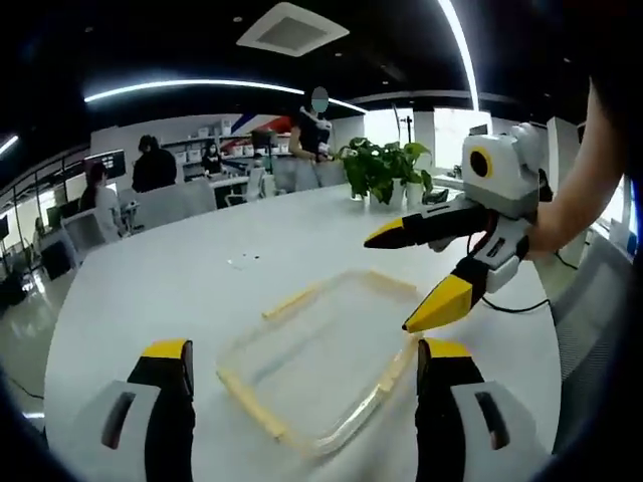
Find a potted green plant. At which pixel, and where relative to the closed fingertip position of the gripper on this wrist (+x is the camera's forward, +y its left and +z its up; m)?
(382, 171), offset (0.571, -0.239, 0.303)

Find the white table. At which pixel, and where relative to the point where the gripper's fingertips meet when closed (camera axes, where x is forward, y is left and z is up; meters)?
(181, 291), offset (0.199, 0.238, -0.037)

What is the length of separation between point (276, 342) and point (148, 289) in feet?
0.988

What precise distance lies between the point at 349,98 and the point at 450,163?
3.348 metres

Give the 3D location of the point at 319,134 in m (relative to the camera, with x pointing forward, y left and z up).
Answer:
(1.657, -0.043, 0.932)

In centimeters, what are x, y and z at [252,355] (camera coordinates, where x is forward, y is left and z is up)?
(21.0, 7.0, -12.7)

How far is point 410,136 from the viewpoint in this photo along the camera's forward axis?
209.7 centimetres

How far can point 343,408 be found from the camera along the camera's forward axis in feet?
0.487

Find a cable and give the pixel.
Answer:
(518, 310)

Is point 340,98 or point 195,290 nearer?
point 195,290

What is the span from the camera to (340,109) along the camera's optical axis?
5.757m

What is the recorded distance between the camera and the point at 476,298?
112mm

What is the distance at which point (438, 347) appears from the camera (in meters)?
0.081

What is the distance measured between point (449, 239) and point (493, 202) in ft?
0.238

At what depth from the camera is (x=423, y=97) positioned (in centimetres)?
433.7

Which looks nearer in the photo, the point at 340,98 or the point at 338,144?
the point at 340,98

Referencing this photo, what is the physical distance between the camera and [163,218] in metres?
1.017

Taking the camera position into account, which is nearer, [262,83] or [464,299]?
[464,299]

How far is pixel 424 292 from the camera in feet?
0.998

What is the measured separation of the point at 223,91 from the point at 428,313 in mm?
5804

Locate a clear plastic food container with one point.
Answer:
(324, 364)
